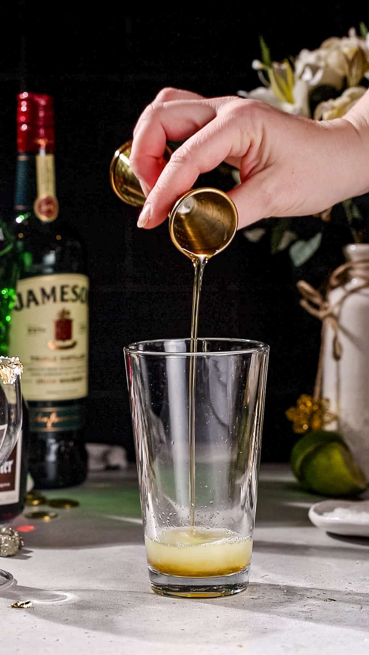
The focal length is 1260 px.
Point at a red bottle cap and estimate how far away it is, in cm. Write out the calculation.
Position in the image: (25, 122)
Opposite edges: (25, 92), (25, 152)
Size in the image = 152 - 92 = 60 px
Physical size ≈ 4.4 cm
Depth = focal length * physical size / size in the image = 1260 * 4.4 / 60 = 92.4 cm
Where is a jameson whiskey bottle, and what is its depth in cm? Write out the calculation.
Position in the image: (49, 309)
Opposite edges: (36, 94), (59, 486)
Size in the image = sqrt((59 - 36)^2 + (486 - 94)^2) = 393 px
Physical size ≈ 29.5 cm
Depth = focal length * physical size / size in the image = 1260 * 29.5 / 393 = 94.6 cm
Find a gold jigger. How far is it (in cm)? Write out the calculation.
Position in the image: (188, 213)
Opposite edges: (110, 164), (231, 240)
Size in the image = sqrt((231 - 110)^2 + (240 - 164)^2) = 143 px
Physical size ≈ 8.6 cm
Depth = focal length * physical size / size in the image = 1260 * 8.6 / 143 = 75.8 cm
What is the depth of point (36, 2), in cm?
102.2
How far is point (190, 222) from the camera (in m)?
0.76
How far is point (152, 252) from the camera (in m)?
1.04
